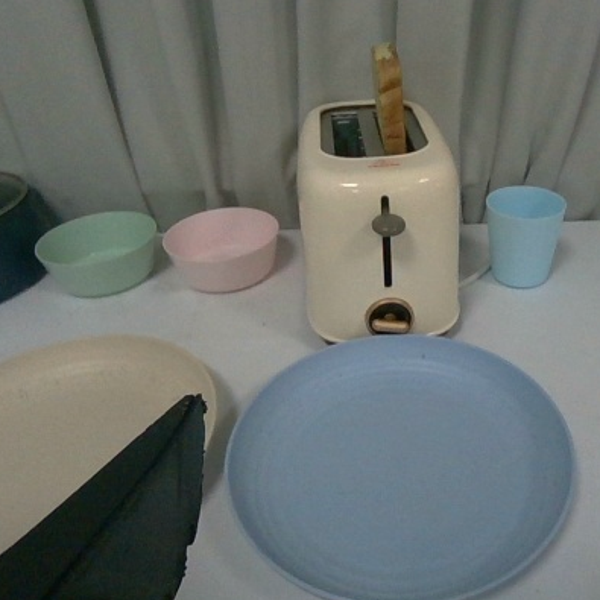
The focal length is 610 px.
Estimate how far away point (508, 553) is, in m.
0.345
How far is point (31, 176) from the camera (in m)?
0.654
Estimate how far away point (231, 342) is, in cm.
54.3
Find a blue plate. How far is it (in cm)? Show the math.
Location: (400, 467)
Edges: (227, 472), (573, 472)
Apparent size = 573 - 227 = 346 px
Actual size ≈ 22.0 cm
Distance from the camera = focal length · actual size / apparent size = 610 · 22.0 / 346 = 38.8 cm
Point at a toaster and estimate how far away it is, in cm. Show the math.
Location: (380, 213)
Edges: (301, 224), (459, 213)
Apparent size = √((459 - 301)² + (224 - 213)²) = 158 px
Actual size ≈ 12.5 cm
Distance from the camera = focal length · actual size / apparent size = 610 · 12.5 / 158 = 48.3 cm
